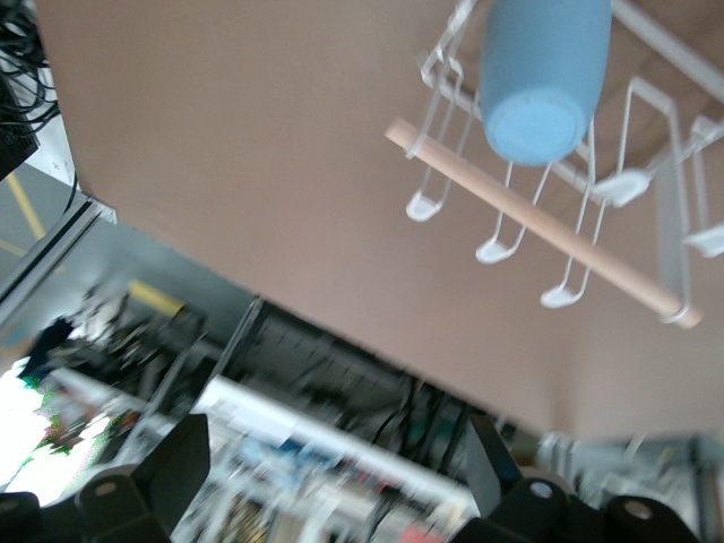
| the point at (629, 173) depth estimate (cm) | 24.2 |
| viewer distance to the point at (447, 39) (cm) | 36.9 |
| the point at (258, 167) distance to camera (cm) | 58.3 |
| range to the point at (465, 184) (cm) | 26.3 |
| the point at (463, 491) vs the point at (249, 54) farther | point at (463, 491) |
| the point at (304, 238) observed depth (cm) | 68.1 |
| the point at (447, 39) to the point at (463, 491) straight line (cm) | 208.6 |
